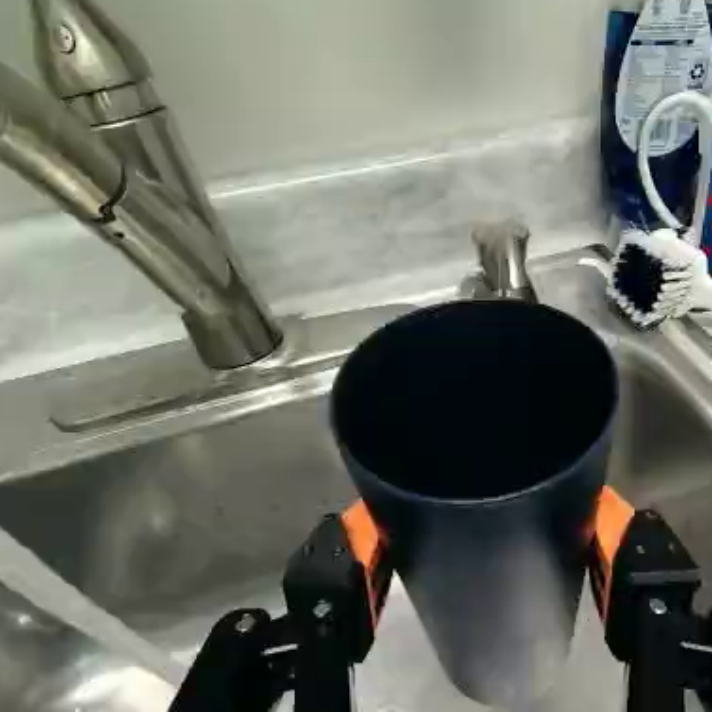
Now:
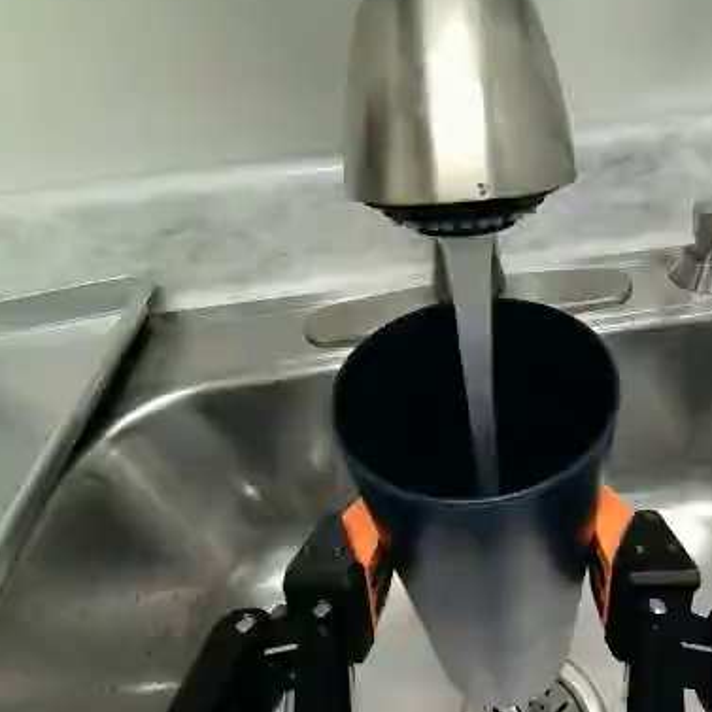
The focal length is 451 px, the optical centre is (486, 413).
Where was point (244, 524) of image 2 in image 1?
[28, 642]
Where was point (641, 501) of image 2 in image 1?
hidden
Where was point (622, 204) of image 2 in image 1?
[419, 233]
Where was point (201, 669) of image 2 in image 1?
on the gripper
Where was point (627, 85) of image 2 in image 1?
[395, 112]
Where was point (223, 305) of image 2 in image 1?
out of view
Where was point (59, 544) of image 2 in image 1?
out of view
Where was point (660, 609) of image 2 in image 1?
on the gripper
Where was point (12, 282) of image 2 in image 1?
out of view
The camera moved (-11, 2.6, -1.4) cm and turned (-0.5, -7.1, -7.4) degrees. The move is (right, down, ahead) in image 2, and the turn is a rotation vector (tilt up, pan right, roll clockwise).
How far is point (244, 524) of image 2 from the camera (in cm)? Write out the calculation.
In image 1: (28, 642)
Lens distortion: too large to triangulate
Estimated depth ≈ 36.6 cm
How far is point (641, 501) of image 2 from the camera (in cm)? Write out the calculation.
In image 1: hidden, so can't triangulate
Estimated depth ≈ 43.6 cm
